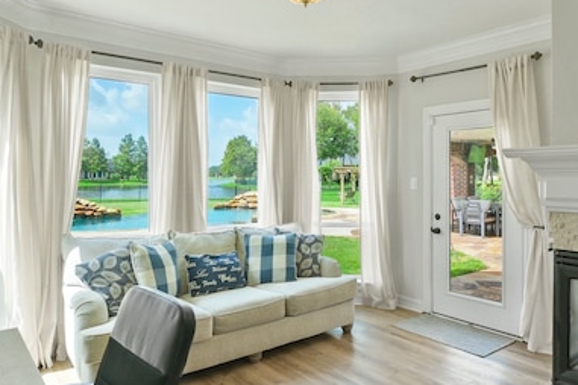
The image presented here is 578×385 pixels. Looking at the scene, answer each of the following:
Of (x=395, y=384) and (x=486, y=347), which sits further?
(x=486, y=347)

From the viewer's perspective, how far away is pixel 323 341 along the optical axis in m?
3.81

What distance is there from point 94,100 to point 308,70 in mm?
2149

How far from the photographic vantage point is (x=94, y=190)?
3871 mm

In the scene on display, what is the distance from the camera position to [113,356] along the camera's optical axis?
5.07 ft

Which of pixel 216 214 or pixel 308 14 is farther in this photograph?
pixel 216 214

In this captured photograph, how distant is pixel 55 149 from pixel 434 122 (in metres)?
3.37

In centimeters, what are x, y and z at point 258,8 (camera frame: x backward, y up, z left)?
(-334, 137, 22)

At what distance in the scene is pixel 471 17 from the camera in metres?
3.46

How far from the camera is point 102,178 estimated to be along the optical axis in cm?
389

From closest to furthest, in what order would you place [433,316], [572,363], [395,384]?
1. [572,363]
2. [395,384]
3. [433,316]

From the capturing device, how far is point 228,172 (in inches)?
181

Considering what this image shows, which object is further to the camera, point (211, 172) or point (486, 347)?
point (211, 172)

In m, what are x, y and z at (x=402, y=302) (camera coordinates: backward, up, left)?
(-4.72, -1.17, -1.22)

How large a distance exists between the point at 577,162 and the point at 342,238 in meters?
3.26

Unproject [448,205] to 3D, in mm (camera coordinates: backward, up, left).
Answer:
(-4291, -126, -1556)

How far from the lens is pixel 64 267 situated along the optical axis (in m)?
3.45

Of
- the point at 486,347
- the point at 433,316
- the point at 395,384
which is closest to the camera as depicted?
the point at 395,384

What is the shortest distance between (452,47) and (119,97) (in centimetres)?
307

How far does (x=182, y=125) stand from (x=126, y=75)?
63 centimetres

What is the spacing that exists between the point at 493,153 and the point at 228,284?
258 cm

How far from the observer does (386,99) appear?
468 centimetres

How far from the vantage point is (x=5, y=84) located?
317 centimetres
